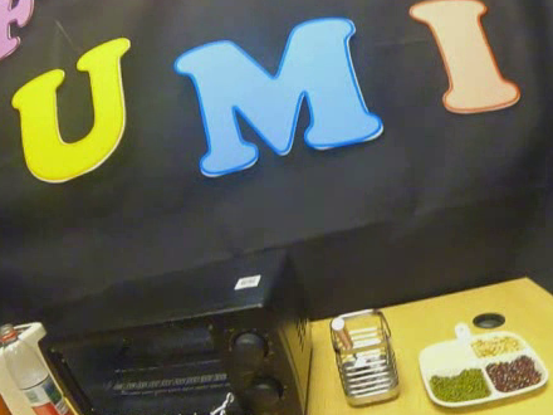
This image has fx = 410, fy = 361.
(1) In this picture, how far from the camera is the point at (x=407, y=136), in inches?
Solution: The depth is 27.7 inches.
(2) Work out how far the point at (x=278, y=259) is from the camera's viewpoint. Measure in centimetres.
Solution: The depth is 59.3 centimetres.
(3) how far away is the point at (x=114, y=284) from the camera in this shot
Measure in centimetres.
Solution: Its depth is about 81.0 centimetres.
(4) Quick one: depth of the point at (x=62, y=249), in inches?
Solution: The point at (x=62, y=249) sits about 31.8 inches away.
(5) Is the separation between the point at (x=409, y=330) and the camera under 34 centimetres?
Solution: No
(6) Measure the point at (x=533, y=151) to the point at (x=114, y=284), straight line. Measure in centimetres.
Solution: roughly 90.6 centimetres
